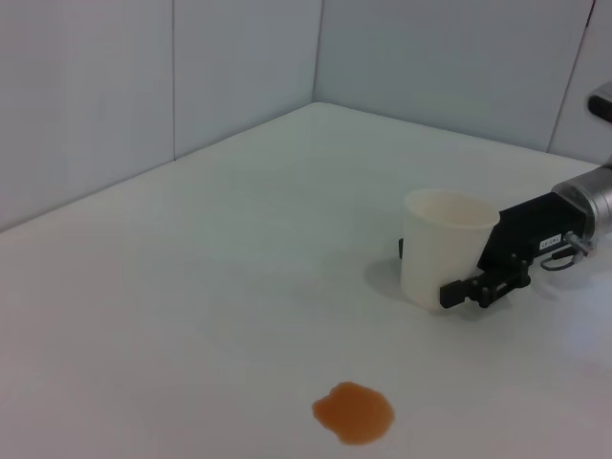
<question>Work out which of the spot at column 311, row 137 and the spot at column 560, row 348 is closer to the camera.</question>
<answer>The spot at column 560, row 348 is closer.</answer>
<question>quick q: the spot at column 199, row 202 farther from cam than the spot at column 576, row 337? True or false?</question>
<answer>true</answer>
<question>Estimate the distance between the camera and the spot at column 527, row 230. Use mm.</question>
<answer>That's 477 millimetres.</answer>
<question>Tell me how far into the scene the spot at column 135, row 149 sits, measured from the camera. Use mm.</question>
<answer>625 millimetres from the camera.</answer>
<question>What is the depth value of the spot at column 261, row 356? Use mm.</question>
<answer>403 millimetres.</answer>
